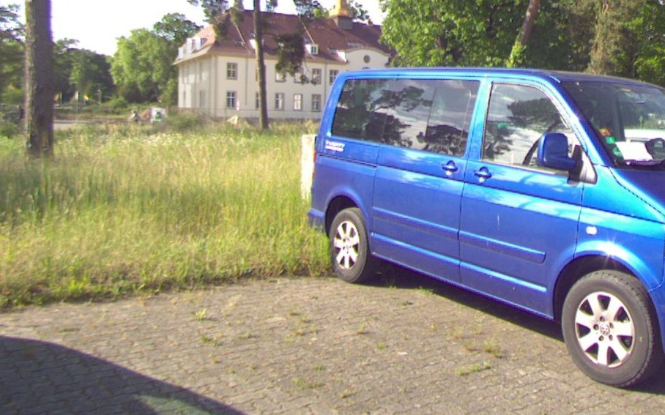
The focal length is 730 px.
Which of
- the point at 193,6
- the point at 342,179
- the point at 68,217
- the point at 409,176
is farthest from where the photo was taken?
the point at 193,6

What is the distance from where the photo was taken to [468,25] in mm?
34969

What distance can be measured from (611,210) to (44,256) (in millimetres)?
4656

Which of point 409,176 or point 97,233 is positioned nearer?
point 409,176

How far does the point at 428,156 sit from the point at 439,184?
27 cm

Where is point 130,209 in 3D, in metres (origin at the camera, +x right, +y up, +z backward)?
(-2.04, 0.00, -7.97)

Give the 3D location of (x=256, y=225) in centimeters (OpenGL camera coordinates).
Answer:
(-73, -16, -758)

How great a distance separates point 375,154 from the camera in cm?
643

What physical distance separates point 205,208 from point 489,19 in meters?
32.2

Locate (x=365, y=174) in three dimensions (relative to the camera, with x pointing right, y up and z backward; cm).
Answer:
(30, 28, -652)

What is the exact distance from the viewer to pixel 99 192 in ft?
27.1

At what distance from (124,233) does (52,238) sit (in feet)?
2.56

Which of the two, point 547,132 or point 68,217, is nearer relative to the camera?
point 547,132

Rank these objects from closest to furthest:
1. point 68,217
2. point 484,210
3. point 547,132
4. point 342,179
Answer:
point 547,132 < point 484,210 < point 342,179 < point 68,217

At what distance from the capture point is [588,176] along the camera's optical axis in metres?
4.34

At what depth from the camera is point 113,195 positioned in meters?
8.08

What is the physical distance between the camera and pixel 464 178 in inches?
211

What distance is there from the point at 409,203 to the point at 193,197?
3659 millimetres

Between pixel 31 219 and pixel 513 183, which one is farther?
pixel 31 219

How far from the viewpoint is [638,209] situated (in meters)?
4.10

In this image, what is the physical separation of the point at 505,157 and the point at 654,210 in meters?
1.35

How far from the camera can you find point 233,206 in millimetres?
8370

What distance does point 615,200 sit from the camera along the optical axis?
421cm
